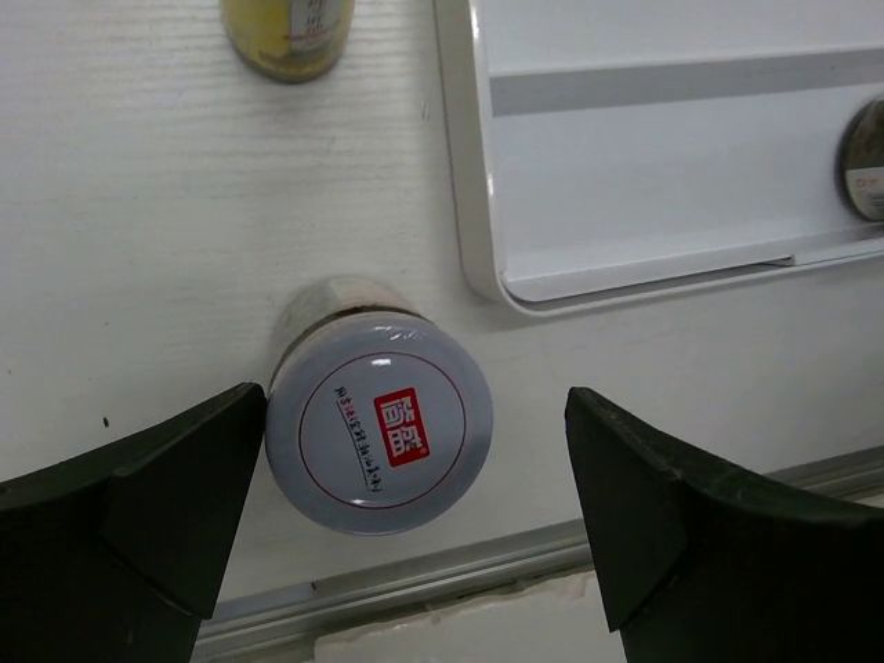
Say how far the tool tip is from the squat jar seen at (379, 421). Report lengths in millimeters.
14

